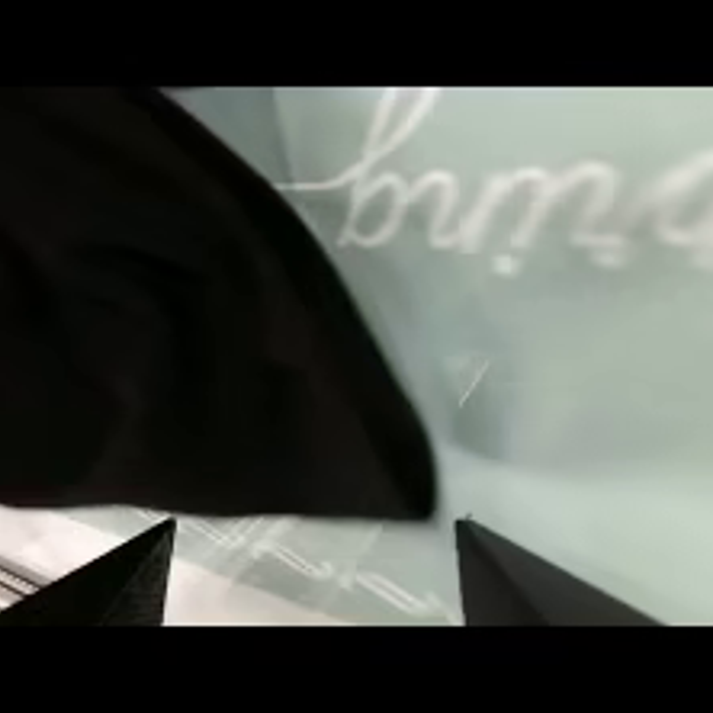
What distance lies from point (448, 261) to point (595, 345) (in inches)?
1.46

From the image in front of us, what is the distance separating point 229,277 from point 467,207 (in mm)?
75

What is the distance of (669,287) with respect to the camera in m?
0.147

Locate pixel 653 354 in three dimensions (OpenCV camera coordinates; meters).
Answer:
(0.060, 0.000, 0.154)

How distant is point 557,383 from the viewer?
169mm

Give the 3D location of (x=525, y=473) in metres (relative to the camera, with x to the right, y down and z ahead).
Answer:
(0.042, 0.029, 0.185)

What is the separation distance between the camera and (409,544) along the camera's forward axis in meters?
0.220

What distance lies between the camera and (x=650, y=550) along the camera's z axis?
174 mm

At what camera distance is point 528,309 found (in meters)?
0.165

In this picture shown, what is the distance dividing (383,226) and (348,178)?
1.4 cm

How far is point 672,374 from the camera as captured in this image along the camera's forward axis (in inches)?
6.05

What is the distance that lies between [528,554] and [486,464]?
28mm

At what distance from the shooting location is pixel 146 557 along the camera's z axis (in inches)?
6.34

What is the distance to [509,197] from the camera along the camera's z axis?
156 millimetres

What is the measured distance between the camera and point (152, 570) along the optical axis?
16.7 cm

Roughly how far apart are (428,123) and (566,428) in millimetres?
75

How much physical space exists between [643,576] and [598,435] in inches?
1.51

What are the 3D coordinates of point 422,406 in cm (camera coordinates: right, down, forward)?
(1.7, 1.3, 19.3)
